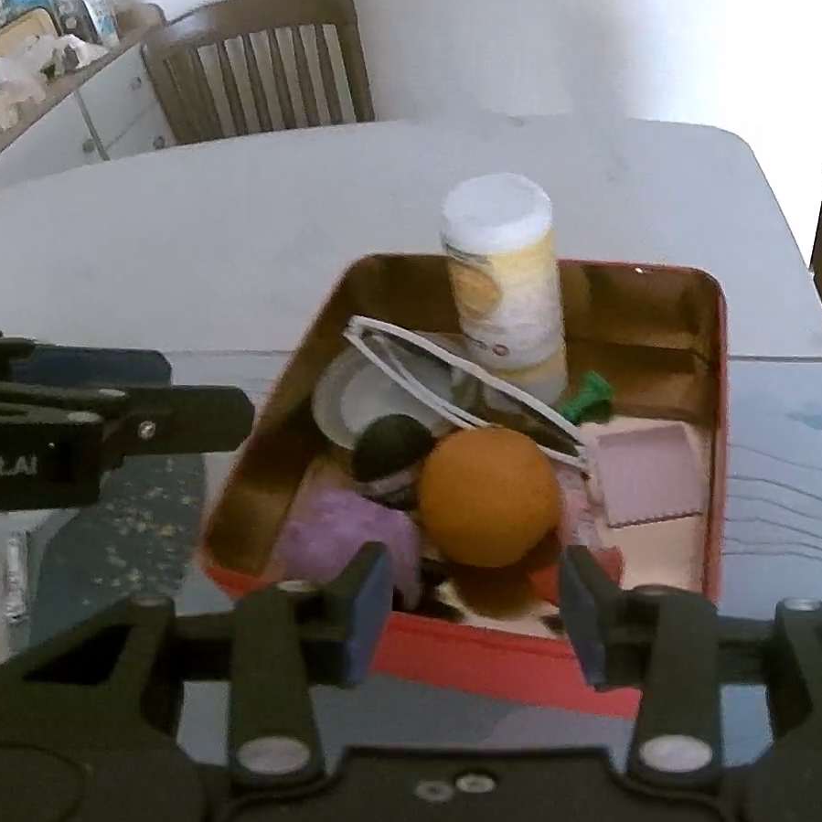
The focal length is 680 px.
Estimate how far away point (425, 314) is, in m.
0.358
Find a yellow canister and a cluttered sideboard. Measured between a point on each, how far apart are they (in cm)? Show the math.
Yellow canister: at (504, 274), depth ~ 26.1 cm
Cluttered sideboard: at (26, 80), depth ~ 84.4 cm
Difference in the image plane ~ 88.6 cm
Depth difference = 84.4 - 26.1 = 58.3 cm
Total distance = sqrt(difference in the image plane**2 + depth difference**2) = sqrt(88.6**2 + 58.3**2) = 106.1 cm
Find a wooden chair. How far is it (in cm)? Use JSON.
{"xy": [261, 59], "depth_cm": 113.3}
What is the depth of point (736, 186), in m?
0.449
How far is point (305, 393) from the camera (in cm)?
30.9
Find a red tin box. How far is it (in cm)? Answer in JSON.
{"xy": [718, 361], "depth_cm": 26.8}
